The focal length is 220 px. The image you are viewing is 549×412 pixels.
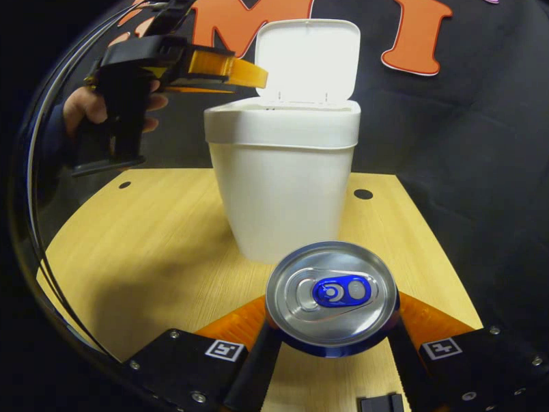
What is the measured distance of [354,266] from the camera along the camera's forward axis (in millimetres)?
109

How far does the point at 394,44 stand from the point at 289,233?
51.2 cm

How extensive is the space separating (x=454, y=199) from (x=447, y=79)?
40.8 centimetres

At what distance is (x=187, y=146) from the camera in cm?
66.7

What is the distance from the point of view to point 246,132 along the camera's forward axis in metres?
0.230

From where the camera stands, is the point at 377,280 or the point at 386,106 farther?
the point at 386,106

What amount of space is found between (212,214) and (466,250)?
0.783 m

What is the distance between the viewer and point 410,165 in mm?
544

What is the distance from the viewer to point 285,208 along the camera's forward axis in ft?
0.945

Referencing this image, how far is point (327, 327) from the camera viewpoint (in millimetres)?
93

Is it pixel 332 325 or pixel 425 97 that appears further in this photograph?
pixel 425 97

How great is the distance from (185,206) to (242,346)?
0.524 m

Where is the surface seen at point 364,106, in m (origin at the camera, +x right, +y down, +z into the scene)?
(0.208, -0.281, 0.453)

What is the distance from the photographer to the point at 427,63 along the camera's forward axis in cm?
30.4

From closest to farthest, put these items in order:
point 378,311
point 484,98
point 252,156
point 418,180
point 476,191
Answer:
point 378,311 → point 252,156 → point 484,98 → point 476,191 → point 418,180

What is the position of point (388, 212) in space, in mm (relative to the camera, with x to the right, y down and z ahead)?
(260, 20, 448)

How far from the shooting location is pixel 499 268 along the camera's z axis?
38.1 centimetres

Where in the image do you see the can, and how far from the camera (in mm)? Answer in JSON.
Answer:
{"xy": [331, 296], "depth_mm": 101}

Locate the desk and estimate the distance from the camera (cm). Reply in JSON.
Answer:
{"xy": [151, 254], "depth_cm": 40.5}
